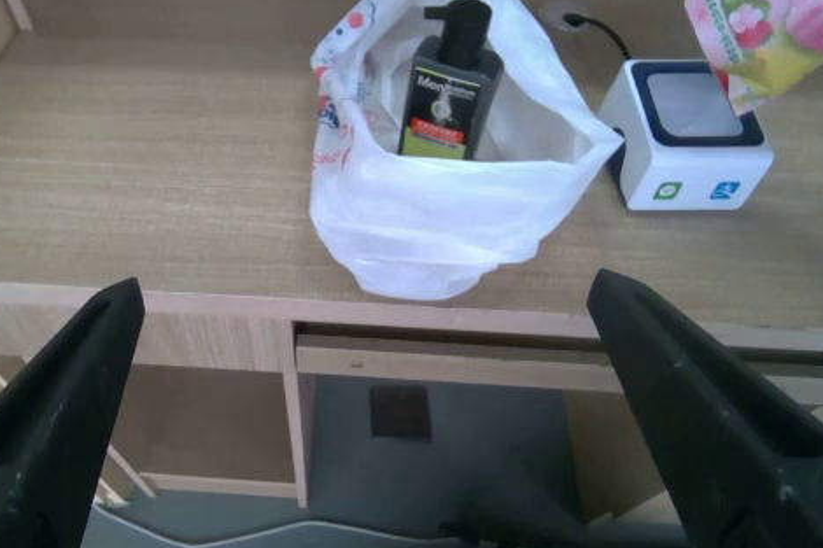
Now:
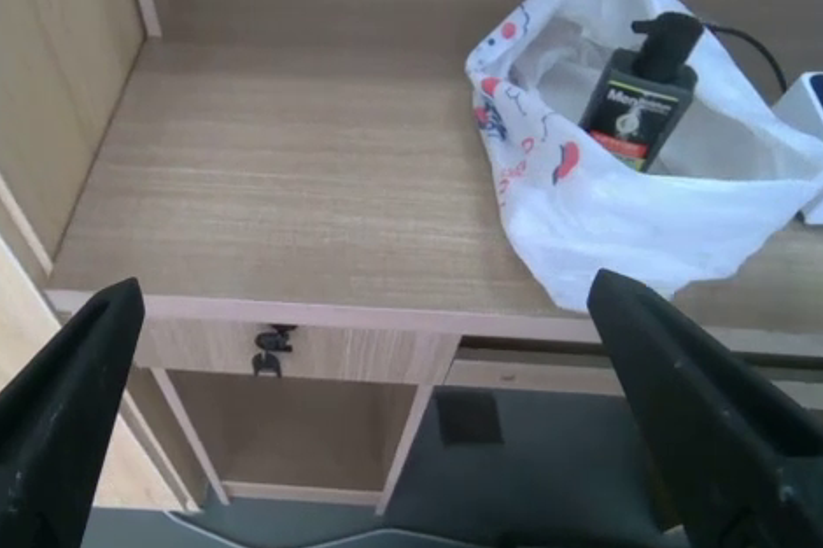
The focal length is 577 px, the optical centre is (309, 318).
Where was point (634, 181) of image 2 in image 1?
[392, 163]
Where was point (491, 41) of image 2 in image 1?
[339, 30]
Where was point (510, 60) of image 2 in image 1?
[363, 50]
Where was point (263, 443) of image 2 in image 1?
[183, 436]
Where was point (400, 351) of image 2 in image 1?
[238, 337]
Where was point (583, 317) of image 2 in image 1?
[393, 301]
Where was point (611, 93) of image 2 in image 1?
[420, 79]
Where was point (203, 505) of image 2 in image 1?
[129, 497]
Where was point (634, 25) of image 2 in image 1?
[427, 11]
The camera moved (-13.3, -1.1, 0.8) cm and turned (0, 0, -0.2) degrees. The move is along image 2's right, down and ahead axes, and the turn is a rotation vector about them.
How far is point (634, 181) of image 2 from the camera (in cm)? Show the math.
Same point in image 1: (392, 163)
Lens distortion: small
Without the rotation = (392, 163) rotated by (0, 0, 0.2) degrees = (393, 163)
Parallax in x = 393 - 634 = -241 px
Pixels from centre = 393 - 309 = 84 px
Depth = (focal length * move right - pixels from centre * move ahead) / parallax = (577 * (-13.3) - 84 * 0.8) / (-241) = (-7674.1 - 67.2) / (-241) = -7741.3 / (-241) = 32.1 cm
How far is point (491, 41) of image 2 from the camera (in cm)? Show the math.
Same point in image 1: (339, 30)
Lens distortion: small
Without the rotation = (339, 30) rotated by (0, 0, 0.2) degrees = (340, 30)
Parallax in x = 340 - 491 = -151 px
Pixels from centre = 340 - 309 = 31 px
Depth = (focal length * move right - pixels from centre * move ahead) / parallax = (577 * (-13.3) - 31 * 0.8) / (-151) = (-7674.1 - 24.8) / (-151) = -7698.9 / (-151) = 51.0 cm
